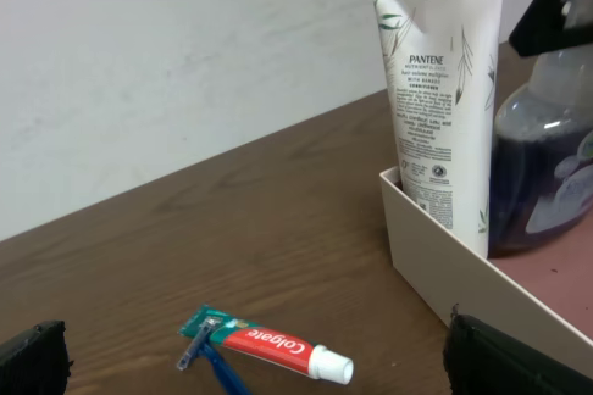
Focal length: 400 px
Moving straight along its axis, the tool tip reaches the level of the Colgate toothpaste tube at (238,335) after 148 millimetres.
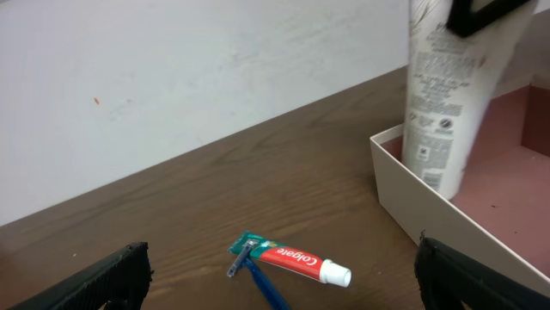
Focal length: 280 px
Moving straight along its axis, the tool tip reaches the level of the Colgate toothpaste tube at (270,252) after 148 millimetres.
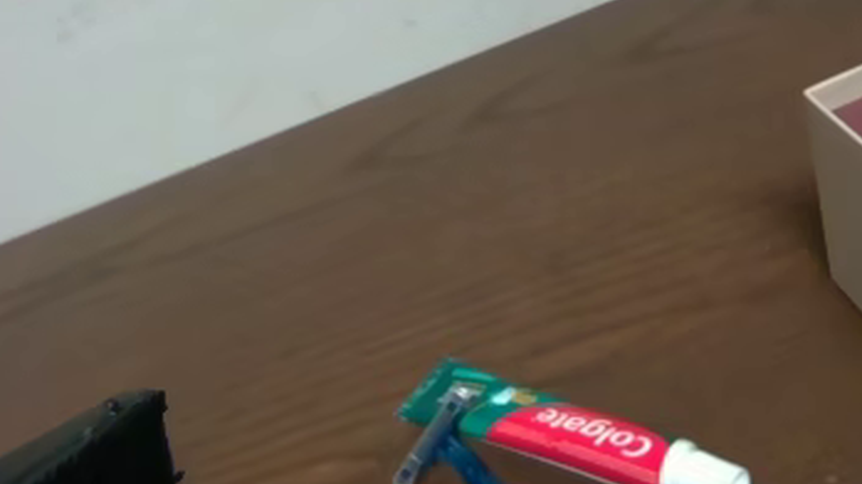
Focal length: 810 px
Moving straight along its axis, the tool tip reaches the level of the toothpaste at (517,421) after 148 millimetres.
